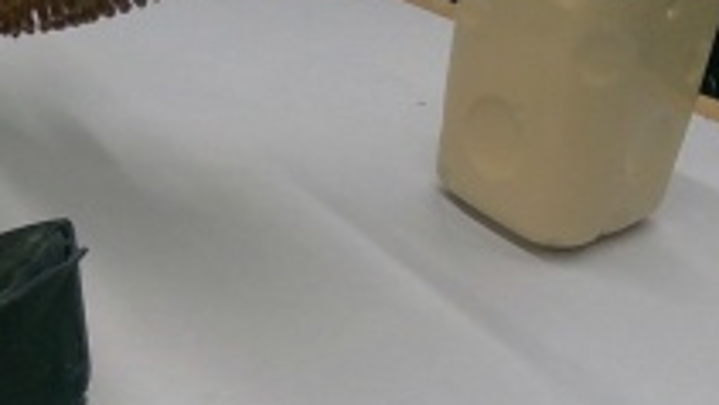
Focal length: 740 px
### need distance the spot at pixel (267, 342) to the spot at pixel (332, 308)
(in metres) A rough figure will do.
0.03 metres.

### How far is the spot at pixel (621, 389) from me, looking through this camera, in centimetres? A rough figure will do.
23 centimetres.

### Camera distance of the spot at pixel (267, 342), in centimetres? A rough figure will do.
24 centimetres.

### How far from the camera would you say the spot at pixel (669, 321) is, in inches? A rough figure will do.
11 inches.

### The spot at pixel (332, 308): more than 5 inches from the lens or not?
Yes.

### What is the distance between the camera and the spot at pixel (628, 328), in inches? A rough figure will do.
10 inches.

